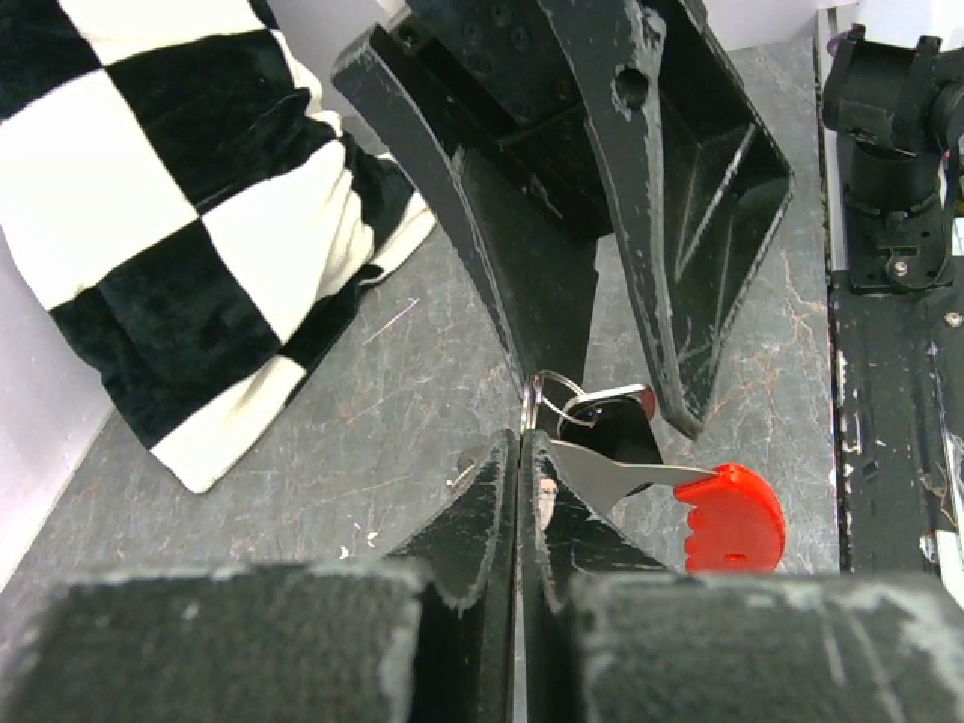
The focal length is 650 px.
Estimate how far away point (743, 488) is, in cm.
16.7
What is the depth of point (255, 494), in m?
0.563
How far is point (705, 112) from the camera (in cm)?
16.5
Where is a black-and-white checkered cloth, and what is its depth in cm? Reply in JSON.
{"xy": [205, 219], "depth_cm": 56.3}
